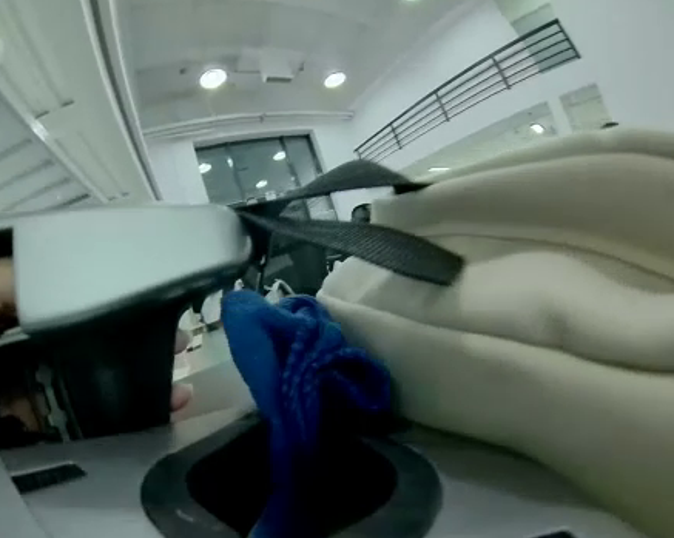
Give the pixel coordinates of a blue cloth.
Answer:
(298, 363)

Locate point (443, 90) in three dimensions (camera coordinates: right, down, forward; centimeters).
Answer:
(249.3, -399.0, 444.6)

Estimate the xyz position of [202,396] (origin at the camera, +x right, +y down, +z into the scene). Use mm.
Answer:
(-214, 209, 304)

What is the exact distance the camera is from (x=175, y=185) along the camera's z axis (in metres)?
4.38

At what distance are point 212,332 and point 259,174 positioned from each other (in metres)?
4.20

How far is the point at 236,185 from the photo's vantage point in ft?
17.82

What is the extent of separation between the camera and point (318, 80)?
539.6 cm

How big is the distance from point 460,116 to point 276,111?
14.548 feet

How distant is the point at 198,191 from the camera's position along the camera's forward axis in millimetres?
4651

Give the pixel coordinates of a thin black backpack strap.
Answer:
(367, 245)

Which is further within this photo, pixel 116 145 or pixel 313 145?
pixel 313 145

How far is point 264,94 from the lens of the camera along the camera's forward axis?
5.04m

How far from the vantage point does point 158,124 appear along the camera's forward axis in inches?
158.25

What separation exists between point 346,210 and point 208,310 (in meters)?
4.61

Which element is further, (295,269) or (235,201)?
(235,201)

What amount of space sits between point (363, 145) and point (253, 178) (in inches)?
134.39

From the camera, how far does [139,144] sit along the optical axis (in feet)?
5.91

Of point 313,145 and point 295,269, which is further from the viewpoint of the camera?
point 313,145

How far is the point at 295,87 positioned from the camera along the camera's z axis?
5275 mm
